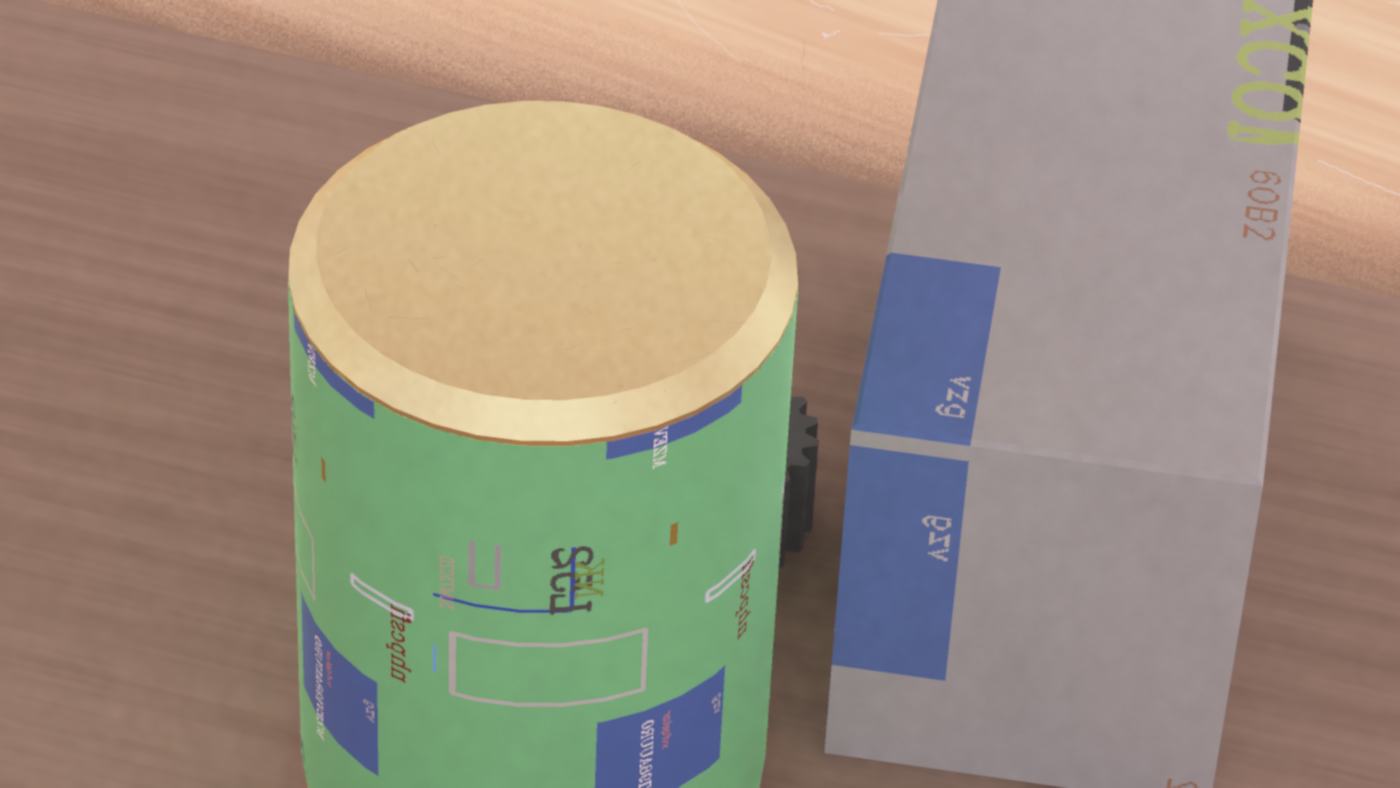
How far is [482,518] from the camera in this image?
669 mm

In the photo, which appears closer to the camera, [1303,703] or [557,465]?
[557,465]

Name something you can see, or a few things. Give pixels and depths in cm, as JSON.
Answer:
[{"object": "can", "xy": [538, 456], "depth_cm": 66.0}]

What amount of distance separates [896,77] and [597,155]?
21.5 centimetres

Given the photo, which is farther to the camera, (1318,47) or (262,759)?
(1318,47)

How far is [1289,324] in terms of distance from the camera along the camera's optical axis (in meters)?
0.842

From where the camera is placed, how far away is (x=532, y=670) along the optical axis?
690mm

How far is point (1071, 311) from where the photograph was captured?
0.732 meters

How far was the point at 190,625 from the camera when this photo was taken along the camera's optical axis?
77.7 cm

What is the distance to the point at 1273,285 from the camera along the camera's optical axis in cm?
73.8

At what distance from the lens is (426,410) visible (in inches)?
26.01

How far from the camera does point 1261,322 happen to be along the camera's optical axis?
2.400ft

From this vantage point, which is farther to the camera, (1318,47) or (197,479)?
(1318,47)

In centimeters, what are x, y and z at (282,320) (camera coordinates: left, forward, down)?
(7.4, 83.2, -1.3)

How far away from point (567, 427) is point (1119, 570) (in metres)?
0.107

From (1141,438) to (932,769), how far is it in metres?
0.078

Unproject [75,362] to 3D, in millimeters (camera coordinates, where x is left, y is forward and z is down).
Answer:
(109, 822, -5)

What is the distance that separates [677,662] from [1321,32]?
0.909ft
